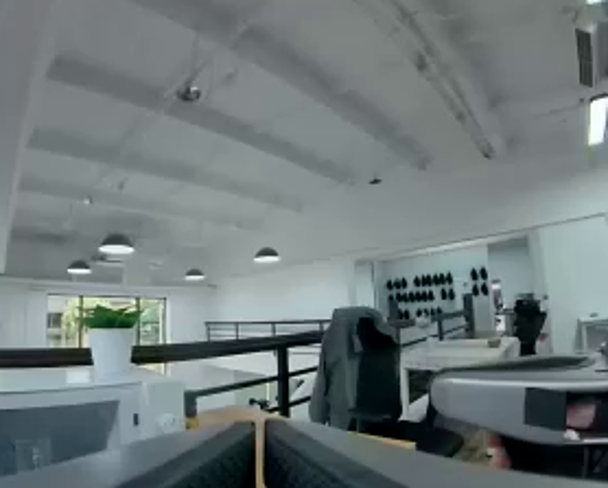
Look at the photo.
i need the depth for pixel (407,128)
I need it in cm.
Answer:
roughly 508.2 centimetres
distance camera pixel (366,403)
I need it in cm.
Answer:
roughly 183.0 centimetres
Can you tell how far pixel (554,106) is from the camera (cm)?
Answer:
roughly 425.6 centimetres
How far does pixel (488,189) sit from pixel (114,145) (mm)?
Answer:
roughly 6618 millimetres
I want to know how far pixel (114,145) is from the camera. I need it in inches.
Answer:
roughly 184.0 inches
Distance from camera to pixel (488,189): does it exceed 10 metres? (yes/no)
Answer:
no
